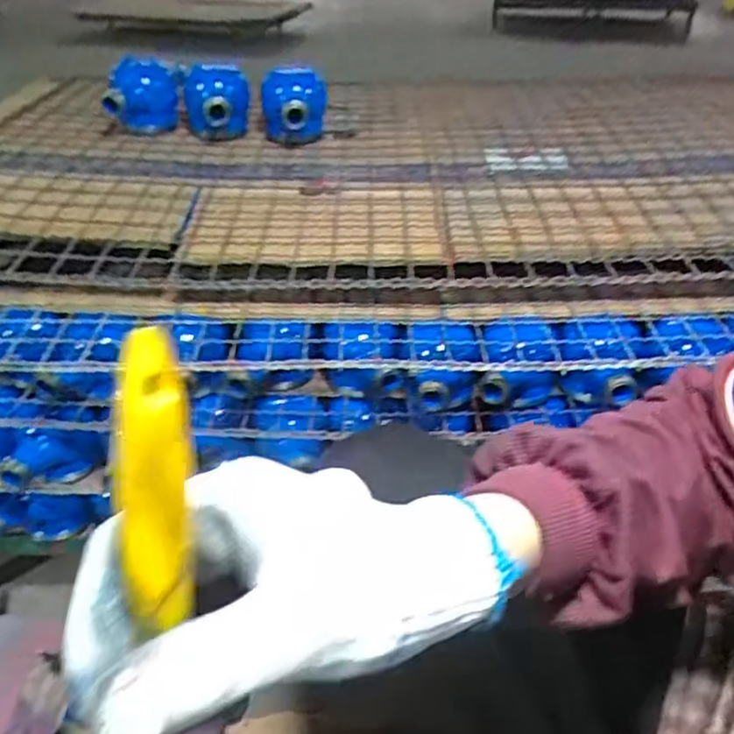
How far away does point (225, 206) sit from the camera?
0.718m

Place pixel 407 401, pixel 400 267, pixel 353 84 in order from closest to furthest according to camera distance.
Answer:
pixel 400 267 → pixel 407 401 → pixel 353 84

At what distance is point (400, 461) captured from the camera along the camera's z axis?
0.474m

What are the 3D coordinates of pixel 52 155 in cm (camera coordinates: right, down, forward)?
(-38.1, -25.6, 80.8)

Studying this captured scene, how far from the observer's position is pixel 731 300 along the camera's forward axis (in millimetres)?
740

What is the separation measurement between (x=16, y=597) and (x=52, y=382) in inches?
15.95

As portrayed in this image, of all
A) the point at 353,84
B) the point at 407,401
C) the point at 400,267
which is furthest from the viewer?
the point at 353,84

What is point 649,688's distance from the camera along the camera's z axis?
0.403 m

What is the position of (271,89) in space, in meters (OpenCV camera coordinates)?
(-0.125, -0.362, 0.872)

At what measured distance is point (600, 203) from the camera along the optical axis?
74.2cm

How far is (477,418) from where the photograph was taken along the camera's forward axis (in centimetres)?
73.9

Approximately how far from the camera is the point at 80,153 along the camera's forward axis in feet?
2.708

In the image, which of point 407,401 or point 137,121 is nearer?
point 407,401

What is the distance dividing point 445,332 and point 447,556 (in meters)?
0.472

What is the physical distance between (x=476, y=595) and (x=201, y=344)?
1.671 feet

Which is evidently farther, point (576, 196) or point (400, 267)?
point (576, 196)

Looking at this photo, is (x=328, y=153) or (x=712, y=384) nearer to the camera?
(x=712, y=384)

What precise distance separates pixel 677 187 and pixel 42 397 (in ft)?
2.466

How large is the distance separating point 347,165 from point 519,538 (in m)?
0.692

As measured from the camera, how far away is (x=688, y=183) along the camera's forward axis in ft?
2.529

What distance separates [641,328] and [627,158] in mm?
265

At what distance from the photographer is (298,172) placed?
2.718ft

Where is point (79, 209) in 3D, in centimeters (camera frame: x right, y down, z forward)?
(-29.7, -16.2, 69.0)
